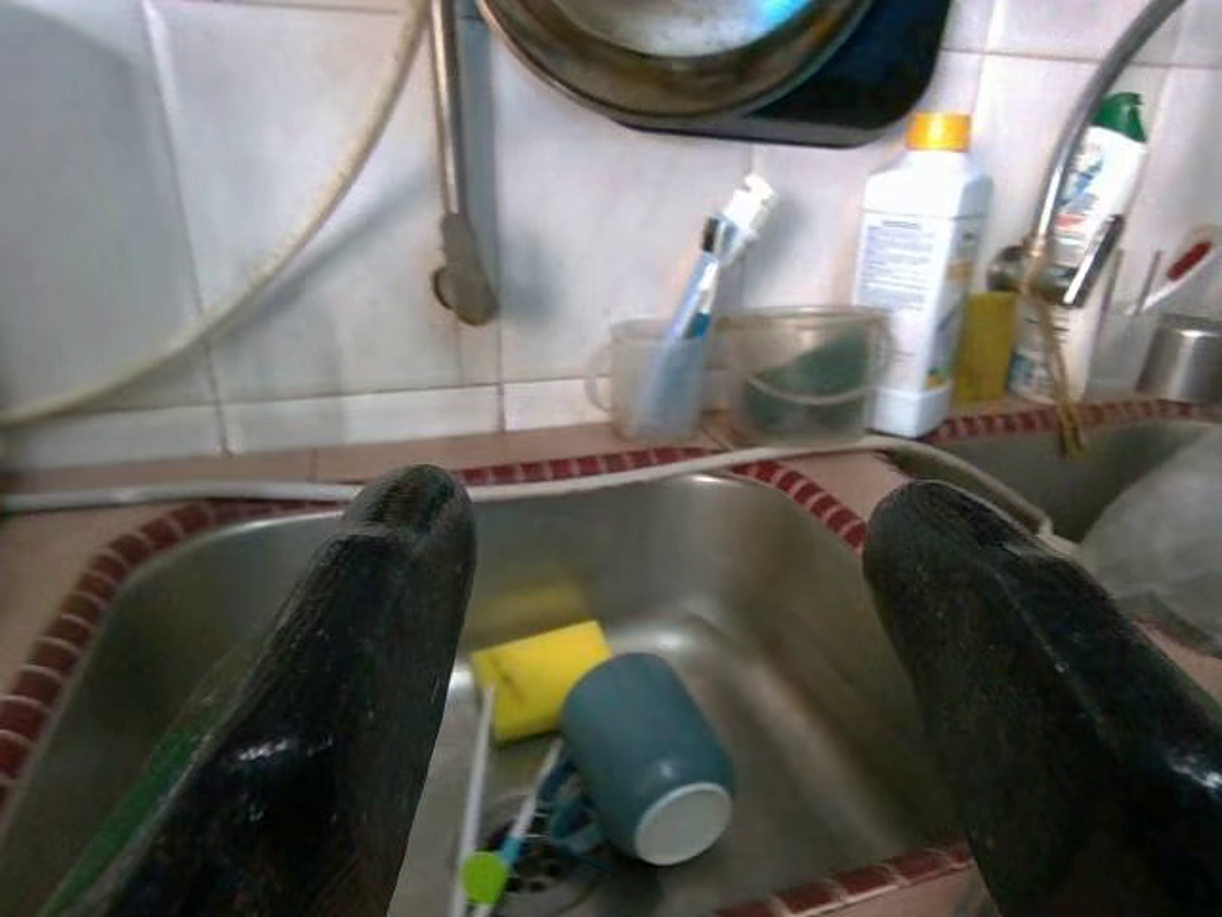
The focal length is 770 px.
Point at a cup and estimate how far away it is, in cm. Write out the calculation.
Location: (652, 759)
Opposite edges: (601, 664), (697, 855)
Size in the image = sqrt((697 - 601)^2 + (855 - 664)^2) = 214 px
True size: about 11.4 cm
Distance = focal length * true size / size in the image = 770 * 11.4 / 214 = 41.0 cm
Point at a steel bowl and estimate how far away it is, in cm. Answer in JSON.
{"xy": [646, 62], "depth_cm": 45.5}
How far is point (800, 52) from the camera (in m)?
0.48
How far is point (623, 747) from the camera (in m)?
0.42
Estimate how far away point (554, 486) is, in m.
0.51
